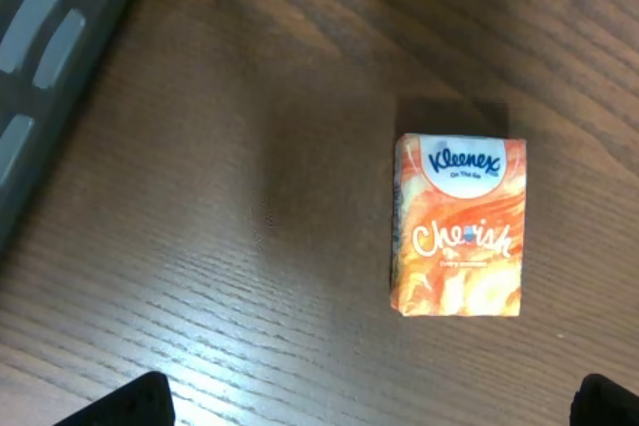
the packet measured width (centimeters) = 5.3
